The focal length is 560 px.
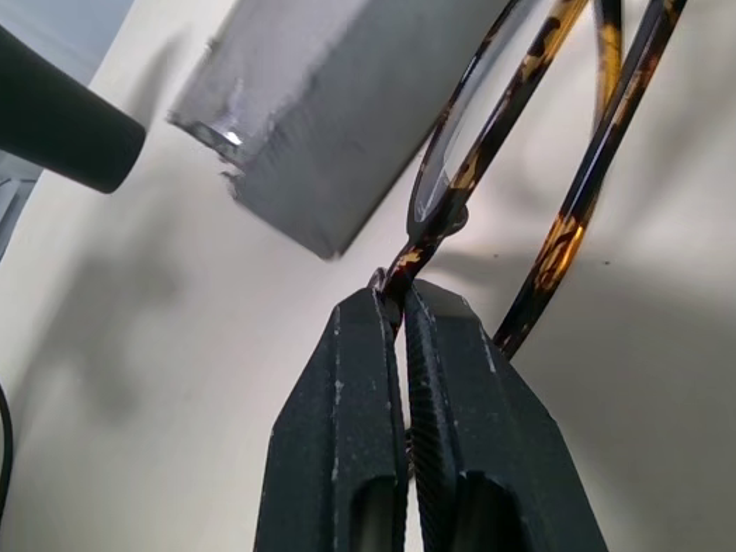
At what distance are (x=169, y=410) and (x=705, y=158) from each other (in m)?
0.190

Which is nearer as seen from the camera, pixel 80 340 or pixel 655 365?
pixel 655 365

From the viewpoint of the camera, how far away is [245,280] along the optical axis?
0.207 m

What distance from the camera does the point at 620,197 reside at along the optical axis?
11.3 centimetres

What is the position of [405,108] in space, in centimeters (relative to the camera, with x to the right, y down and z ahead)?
(1.1, -4.8, 16.1)

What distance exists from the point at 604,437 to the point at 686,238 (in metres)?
0.039

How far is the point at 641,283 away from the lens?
0.104 metres

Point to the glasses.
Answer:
[585, 191]

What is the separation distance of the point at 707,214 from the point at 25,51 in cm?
41.3

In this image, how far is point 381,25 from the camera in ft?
0.487

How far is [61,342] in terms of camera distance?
332mm

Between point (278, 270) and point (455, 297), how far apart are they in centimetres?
11.3

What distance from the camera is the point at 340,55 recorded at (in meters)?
0.149

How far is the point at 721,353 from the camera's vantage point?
92mm

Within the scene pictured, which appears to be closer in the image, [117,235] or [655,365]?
[655,365]

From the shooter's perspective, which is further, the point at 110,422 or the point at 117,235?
the point at 117,235

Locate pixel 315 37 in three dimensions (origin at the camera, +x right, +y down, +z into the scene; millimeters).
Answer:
(-15, -68, 157)

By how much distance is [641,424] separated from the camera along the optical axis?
0.312 feet
